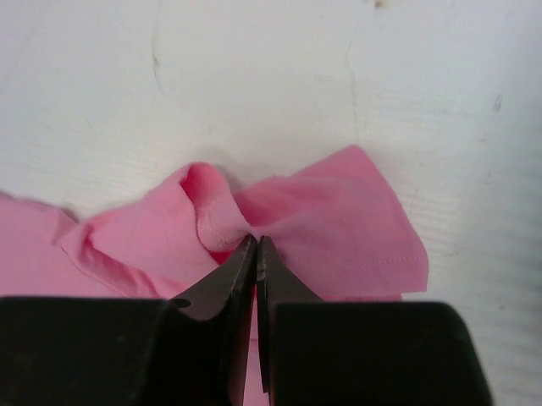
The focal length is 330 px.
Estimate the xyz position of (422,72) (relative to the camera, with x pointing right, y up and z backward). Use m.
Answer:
(0.079, 0.071, -0.172)

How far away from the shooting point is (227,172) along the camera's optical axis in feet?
0.637

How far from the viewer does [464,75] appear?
16.8 cm

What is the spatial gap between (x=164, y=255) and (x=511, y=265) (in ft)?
0.584

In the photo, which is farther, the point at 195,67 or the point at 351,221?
the point at 195,67

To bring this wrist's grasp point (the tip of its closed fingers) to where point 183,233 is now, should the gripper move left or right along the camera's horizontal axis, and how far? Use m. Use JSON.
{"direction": "left", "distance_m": 0.039}

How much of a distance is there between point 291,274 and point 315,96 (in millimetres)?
118

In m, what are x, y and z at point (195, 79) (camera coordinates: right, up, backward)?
(-0.046, 0.077, -0.198)

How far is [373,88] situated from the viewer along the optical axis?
6.98 inches

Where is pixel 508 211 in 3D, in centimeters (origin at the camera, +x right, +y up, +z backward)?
(11.9, -0.1, -16.4)

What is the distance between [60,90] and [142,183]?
8.8 cm

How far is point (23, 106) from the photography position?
224 millimetres

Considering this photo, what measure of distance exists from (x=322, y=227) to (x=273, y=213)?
0.027 meters

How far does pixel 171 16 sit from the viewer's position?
202 millimetres

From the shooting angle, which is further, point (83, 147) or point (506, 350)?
point (83, 147)

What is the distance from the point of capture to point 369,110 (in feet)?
0.583

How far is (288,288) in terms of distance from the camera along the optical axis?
3.51 inches

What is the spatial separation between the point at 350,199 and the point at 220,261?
72 mm

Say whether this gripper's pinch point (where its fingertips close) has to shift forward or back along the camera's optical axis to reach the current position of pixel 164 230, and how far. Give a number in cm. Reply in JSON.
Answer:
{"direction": "forward", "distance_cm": 2.7}

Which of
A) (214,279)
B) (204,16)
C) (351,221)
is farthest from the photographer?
(204,16)

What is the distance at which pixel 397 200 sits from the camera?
0.164 m

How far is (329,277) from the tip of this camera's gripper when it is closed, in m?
0.042

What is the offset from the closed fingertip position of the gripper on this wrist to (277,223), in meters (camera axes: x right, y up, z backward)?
(0.009, 0.009, -0.014)

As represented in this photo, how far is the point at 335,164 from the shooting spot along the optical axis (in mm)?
172

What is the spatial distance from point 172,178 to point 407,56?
14.1cm

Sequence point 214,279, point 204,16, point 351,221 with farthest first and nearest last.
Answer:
point 204,16
point 351,221
point 214,279

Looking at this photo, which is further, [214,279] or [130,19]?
[130,19]
